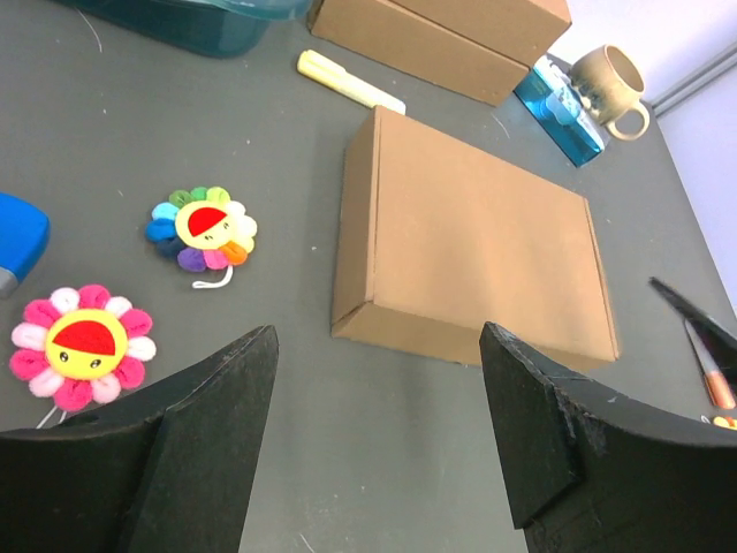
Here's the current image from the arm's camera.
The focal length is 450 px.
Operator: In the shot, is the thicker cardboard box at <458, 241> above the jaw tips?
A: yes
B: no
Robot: A
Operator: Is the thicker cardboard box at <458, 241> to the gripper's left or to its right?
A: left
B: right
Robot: B
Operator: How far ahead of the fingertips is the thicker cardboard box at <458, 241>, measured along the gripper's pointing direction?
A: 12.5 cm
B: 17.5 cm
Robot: B
